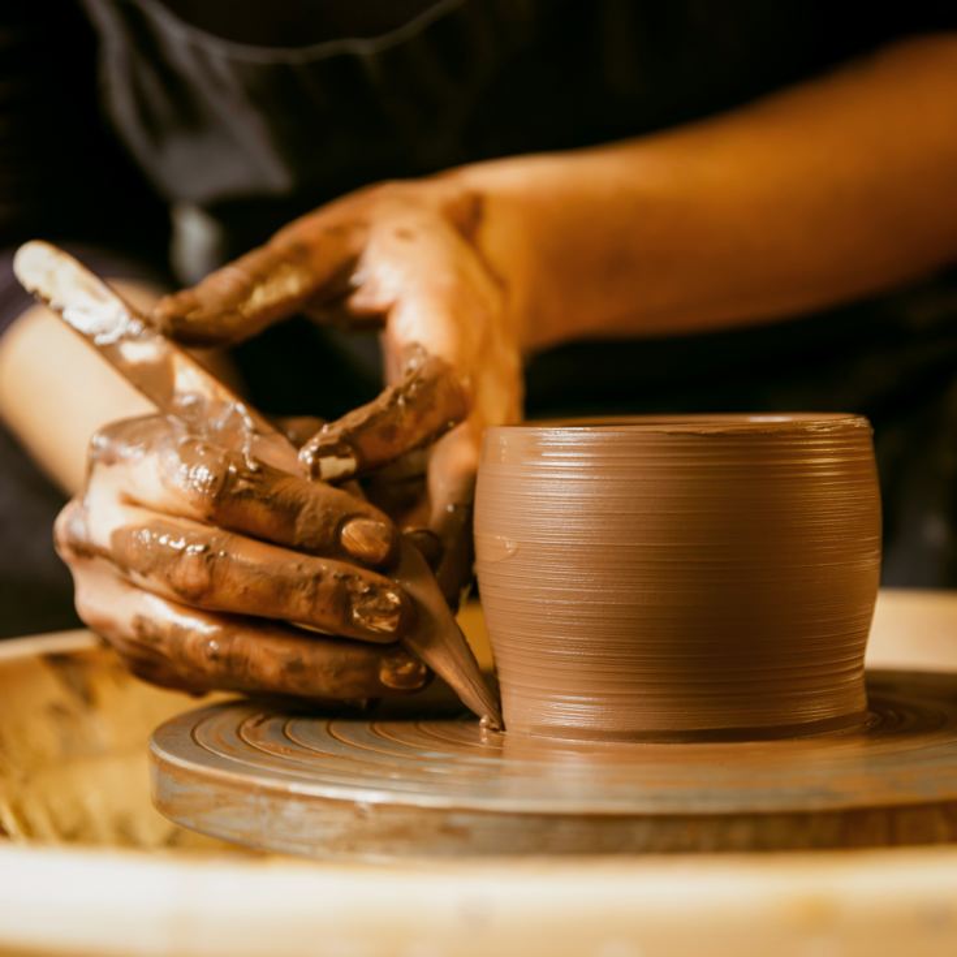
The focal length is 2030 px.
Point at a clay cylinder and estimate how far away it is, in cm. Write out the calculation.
Location: (679, 574)
Endpoints: (479, 582), (878, 567)
Span in pixels = √((878 - 479)² + (582 - 567)²) = 399 px
Physical span ≈ 11.1 cm
Depth = focal length × physical span / span in pixels = 2030 × 11.1 / 399 = 56.5 cm
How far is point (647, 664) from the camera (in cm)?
56.4
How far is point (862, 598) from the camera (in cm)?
58.5
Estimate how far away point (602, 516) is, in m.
0.564
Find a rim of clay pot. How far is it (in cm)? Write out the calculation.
Location: (695, 422)
Endpoints: (487, 430), (867, 422)
Span in pixels = √((867 - 487)² + (430 - 422)²) = 380 px
Physical span ≈ 11.4 cm
Depth = focal length × physical span / span in pixels = 2030 × 11.4 / 380 = 60.9 cm
